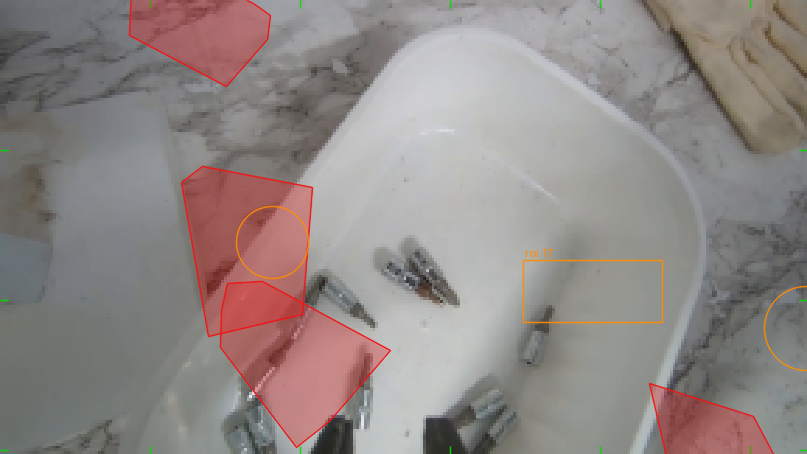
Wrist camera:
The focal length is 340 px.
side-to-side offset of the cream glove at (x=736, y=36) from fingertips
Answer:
Close to 263 mm right.
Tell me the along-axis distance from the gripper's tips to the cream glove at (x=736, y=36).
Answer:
230 mm forward.
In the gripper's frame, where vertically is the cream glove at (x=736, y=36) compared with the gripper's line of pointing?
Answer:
You need 102 mm up.
